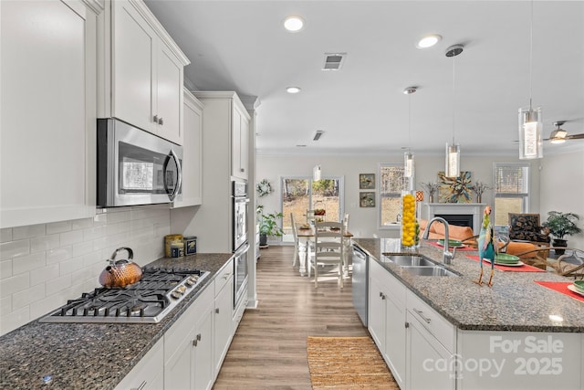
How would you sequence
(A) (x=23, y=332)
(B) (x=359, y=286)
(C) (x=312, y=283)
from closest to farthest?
(A) (x=23, y=332) < (B) (x=359, y=286) < (C) (x=312, y=283)

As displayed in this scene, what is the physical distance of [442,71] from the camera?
280 centimetres

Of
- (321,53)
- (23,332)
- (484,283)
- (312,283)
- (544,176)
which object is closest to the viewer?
(23,332)

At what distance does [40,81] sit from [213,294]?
5.15ft

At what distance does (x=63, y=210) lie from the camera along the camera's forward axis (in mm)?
1092

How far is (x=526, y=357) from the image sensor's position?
130 centimetres

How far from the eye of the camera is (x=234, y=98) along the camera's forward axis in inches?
114

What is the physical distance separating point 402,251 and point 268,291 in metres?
2.25

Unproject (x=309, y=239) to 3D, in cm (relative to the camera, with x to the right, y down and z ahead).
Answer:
(35, 88, 573)

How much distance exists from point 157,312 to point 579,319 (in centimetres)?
192

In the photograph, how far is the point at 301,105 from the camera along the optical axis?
12.7 ft

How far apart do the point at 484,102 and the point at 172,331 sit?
4.25m

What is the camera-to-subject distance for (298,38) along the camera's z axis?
2.19 metres

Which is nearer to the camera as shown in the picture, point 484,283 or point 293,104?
point 484,283

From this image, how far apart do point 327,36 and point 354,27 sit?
0.21m

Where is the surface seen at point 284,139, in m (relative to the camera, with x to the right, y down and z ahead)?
(-0.17, -1.20, 6.31)

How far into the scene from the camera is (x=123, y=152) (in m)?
1.36

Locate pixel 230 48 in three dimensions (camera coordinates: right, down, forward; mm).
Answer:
(-500, -1185, 2375)

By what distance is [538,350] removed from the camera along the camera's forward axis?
4.24ft

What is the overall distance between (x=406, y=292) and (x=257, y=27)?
209cm

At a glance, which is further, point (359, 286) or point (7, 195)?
point (359, 286)

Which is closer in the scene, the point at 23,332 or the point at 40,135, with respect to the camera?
the point at 40,135

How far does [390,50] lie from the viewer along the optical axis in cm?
237
